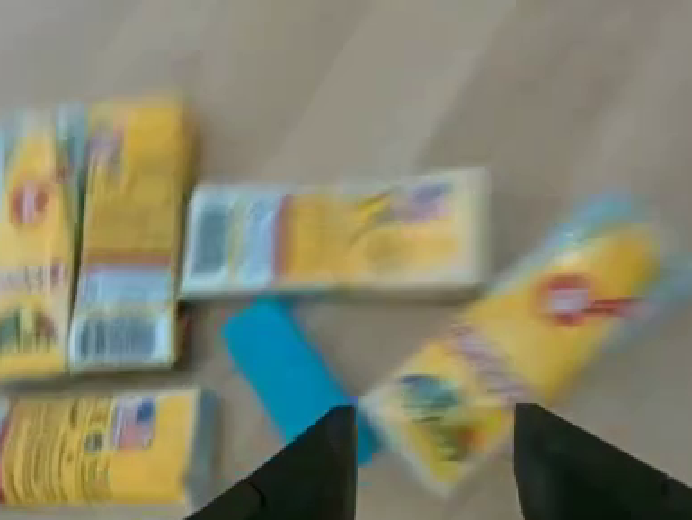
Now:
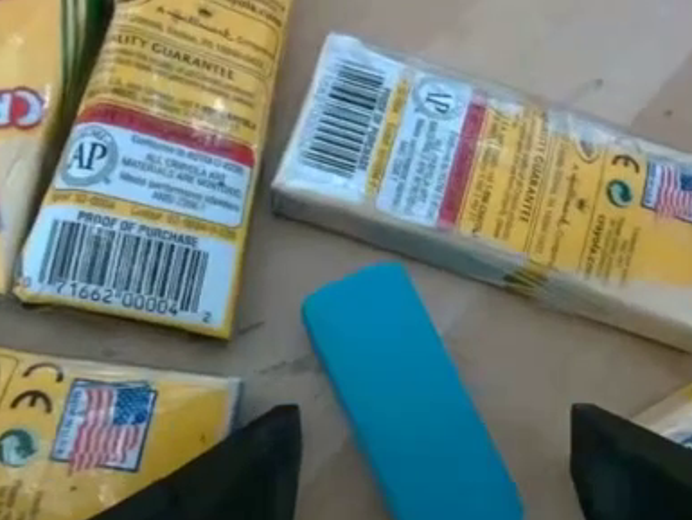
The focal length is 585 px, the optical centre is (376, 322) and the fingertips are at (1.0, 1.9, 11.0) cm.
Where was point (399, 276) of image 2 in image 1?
[267, 310]
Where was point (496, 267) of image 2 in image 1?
[318, 291]
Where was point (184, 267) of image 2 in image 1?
[143, 335]
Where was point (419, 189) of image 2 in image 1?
[258, 265]
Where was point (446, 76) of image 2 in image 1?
[264, 190]
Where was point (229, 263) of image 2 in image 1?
[168, 333]
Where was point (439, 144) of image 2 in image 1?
[263, 235]
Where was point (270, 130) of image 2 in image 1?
[179, 240]
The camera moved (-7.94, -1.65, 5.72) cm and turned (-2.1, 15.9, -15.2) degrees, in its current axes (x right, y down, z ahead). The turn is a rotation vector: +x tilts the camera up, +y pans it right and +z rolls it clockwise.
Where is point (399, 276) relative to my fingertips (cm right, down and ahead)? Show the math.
Match in image 1: (267, 310)
Lens distortion: small
Without the rotation = (267, 310) rotated by (2.1, -15.9, 15.2) degrees = (97, 233)
Disparity in x = 97 - 399 = -302 px
Pixels from centre = 97 - 376 = -279 px
Depth = (focal length · move right - pixels from centre · move ahead) / disparity = (585 · (-7.94) - (-279) · 5.72) / (-302) = (-4644.9 - (-1595.88)) / (-302) = -3049.02 / (-302) = 10.1 cm
Right of the camera = (x - centre x) · depth / focal length = (399 - 376) · 10.1 / 585 = 0.4 cm
Down from the camera = (y - centre y) · depth / focal length = (276 - 322) · 10.1 / 585 = -0.8 cm
From the fingertips = (right, down, depth) - fingertips = (0.4, -0.8, 10.1) - (1.0, 1.9, 11.0) = (-0.6, -2.7, -0.9) cm
Between the fingers? no
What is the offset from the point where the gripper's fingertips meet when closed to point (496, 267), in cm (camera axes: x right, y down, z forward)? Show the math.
Match in image 1: (318, 291)
Lens distortion: small
Without the rotation = (318, 291) rotated by (2.1, -15.9, 15.2) degrees = (161, 229)
Disparity in x = 161 - 496 = -335 px
Pixels from centre = 161 - 376 = -215 px
Depth = (focal length · move right - pixels from centre · move ahead) / disparity = (585 · (-7.94) - (-215) · 5.72) / (-335) = (-4644.9 - (-1229.8)) / (-335) = -3415.1 / (-335) = 10.2 cm
Right of the camera = (x - centre x) · depth / focal length = (496 - 376) · 10.2 / 585 = 2.1 cm
Down from the camera = (y - centre y) · depth / focal length = (267 - 322) · 10.2 / 585 = -1.0 cm
From the fingertips = (right, down, depth) - fingertips = (2.1, -1.0, 10.2) - (1.0, 1.9, 11.0) = (1.1, -2.9, -0.8) cm
Between the fingers? no
